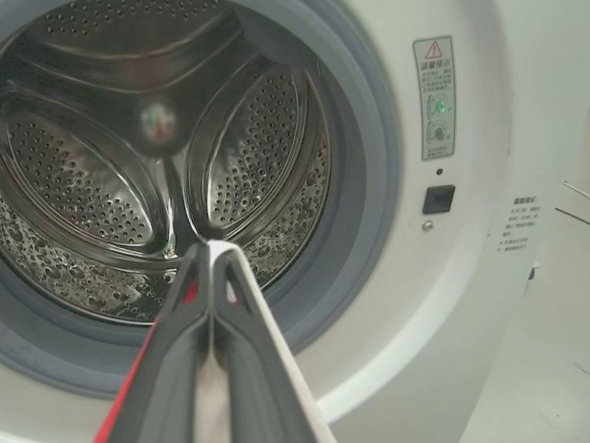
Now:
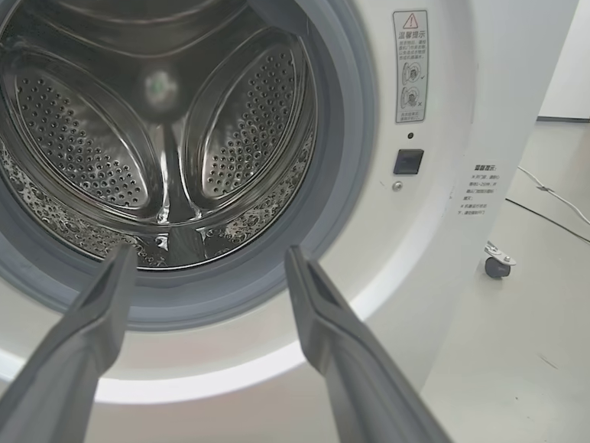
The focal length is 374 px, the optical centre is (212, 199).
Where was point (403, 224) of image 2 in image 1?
[435, 265]
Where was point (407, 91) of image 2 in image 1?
[433, 125]
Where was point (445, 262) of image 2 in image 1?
[485, 301]
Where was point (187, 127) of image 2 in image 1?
[188, 157]
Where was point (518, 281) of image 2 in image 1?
[545, 283]
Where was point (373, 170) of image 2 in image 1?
[400, 210]
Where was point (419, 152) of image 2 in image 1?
[449, 188]
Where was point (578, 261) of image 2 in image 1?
out of view
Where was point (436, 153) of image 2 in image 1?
[469, 188]
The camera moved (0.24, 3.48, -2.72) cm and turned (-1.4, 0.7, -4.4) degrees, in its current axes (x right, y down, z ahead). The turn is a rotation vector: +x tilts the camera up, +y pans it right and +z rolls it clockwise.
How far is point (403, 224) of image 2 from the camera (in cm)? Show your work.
In image 1: (435, 265)
Lens distortion: small
With the camera's turn undone = (435, 265) rotated by (1.4, -0.7, 4.4) degrees = (423, 272)
Parallax in y = 272 - 224 = 48 px
Pixels from centre = 272 - 199 = 73 px
Depth = (focal length * move down - pixels from centre * move ahead) / parallax = (374 * 3.48 - 73 * (-2.72)) / 48 = (1301.52 - (-198.56)) / 48 = 1500.08 / 48 = 31.3 cm
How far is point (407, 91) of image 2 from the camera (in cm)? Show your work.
In image 1: (433, 125)
Lens distortion: small
With the camera's turn undone = (433, 125) rotated by (1.4, -0.7, 4.4) degrees = (433, 133)
Parallax in y = 133 - 91 = 42 px
Pixels from centre = 133 - 199 = -66 px
Depth = (focal length * move down - pixels from centre * move ahead) / parallax = (374 * 3.48 - (-66) * (-2.72)) / 42 = (1301.52 - 179.52) / 42 = 1122 / 42 = 26.7 cm
